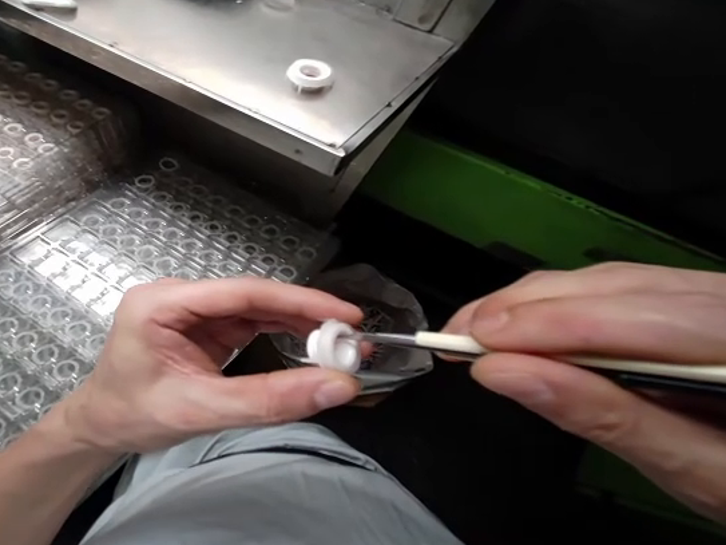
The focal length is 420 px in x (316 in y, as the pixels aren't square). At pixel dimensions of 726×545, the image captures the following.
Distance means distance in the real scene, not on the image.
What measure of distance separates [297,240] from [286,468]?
0.35 meters

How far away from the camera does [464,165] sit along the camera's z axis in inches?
22.28

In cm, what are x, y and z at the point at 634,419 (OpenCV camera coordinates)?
(5.8, 4.2, 11.9)

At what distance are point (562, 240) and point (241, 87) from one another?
0.54m

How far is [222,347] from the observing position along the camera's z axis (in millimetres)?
196

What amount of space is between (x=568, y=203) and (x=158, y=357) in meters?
0.55

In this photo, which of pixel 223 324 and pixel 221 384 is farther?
pixel 223 324

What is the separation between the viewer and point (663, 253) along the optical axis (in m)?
0.60

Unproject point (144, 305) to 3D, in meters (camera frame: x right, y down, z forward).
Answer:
(-0.078, 0.017, 0.140)

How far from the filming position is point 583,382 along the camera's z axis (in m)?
0.12

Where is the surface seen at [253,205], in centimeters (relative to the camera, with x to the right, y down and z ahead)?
(-15.5, -12.4, 56.6)

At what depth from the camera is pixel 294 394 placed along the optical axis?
0.460 ft

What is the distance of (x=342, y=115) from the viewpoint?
22.3cm

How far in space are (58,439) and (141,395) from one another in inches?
2.23

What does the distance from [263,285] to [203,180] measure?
19.23 inches

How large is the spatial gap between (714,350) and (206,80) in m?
0.24

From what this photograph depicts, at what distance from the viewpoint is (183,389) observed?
5.63 inches

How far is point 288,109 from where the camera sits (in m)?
0.21

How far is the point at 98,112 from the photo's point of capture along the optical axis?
0.45 meters
